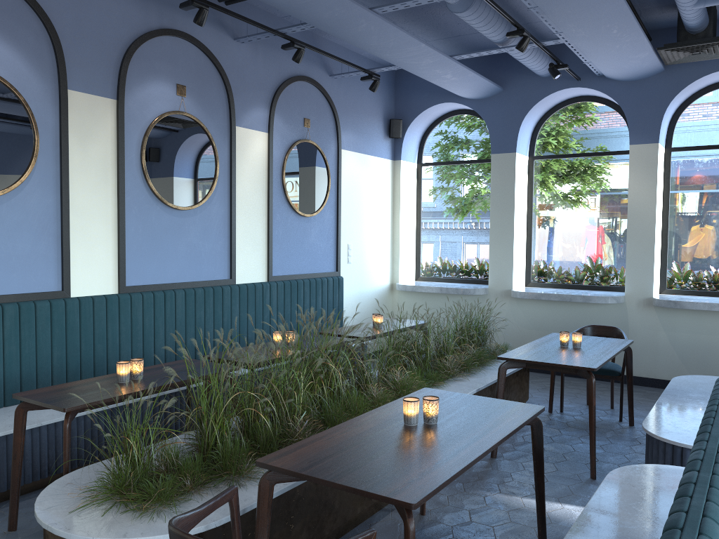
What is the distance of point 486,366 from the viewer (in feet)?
18.1

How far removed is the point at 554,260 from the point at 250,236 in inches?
156

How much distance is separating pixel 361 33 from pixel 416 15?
1291mm

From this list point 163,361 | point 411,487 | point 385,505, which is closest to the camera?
point 411,487

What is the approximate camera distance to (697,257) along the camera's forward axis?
704 cm

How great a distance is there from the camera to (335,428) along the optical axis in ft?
9.26

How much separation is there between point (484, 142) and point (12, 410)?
639 centimetres

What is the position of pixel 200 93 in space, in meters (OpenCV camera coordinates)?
(-1.43, -1.59, 5.62)

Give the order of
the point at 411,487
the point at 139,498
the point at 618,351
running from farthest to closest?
the point at 618,351, the point at 139,498, the point at 411,487

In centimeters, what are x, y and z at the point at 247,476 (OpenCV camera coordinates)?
(-53, 97, 293)

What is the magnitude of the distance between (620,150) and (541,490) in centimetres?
538

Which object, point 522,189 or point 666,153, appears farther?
point 522,189

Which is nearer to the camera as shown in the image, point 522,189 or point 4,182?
point 4,182

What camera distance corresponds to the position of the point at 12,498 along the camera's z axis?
3.38 m

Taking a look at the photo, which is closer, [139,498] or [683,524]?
[683,524]

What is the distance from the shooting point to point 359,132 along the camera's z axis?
25.6 feet

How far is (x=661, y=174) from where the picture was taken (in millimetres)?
7007

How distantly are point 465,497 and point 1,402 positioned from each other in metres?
3.12

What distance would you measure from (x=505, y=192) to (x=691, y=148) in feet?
6.85

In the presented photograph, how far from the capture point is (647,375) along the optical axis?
22.7ft

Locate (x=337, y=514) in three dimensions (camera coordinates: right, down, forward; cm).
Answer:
(-12, 129, 329)

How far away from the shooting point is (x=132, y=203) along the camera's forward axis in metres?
5.06

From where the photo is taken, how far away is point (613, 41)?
5.54 meters
